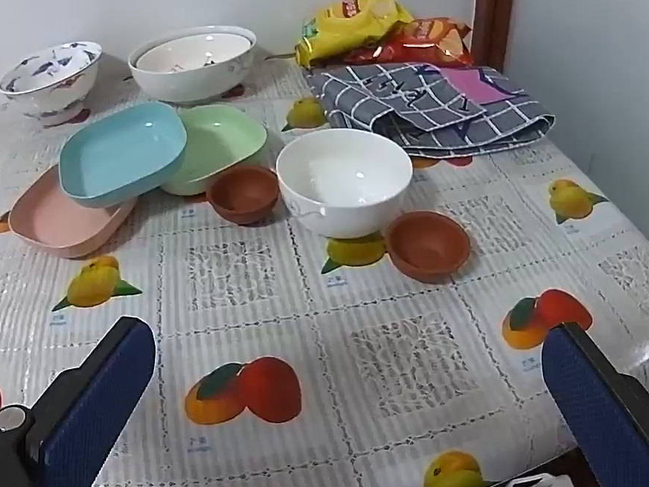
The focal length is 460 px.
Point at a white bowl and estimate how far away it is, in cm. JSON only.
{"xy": [341, 180], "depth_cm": 45.4}
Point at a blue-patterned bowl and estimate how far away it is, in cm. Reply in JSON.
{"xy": [50, 87], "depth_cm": 51.5}
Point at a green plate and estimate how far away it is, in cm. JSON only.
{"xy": [222, 137], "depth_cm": 54.0}
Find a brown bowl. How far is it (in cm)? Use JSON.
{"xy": [243, 193], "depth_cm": 45.0}
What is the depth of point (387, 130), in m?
0.512
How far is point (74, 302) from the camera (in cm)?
34.2
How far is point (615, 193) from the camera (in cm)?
60.6
